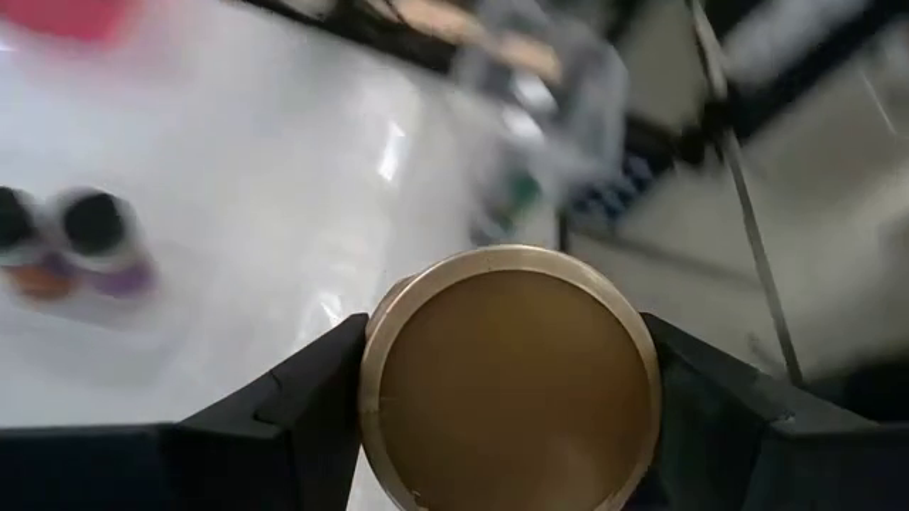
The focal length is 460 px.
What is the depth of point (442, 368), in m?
0.083
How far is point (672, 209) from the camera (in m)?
2.048
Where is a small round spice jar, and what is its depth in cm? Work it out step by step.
Pixel: (108, 260)
Edge pixels: (80, 190), (123, 295)
Size in pixels = sqrt((123 - 80)**2 + (295 - 190)**2) = 113 px
Physical size ~ 9.0 cm
Distance = focal length * physical size / size in pixels = 460 * 9.0 / 113 = 36.6 cm
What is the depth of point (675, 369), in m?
0.081
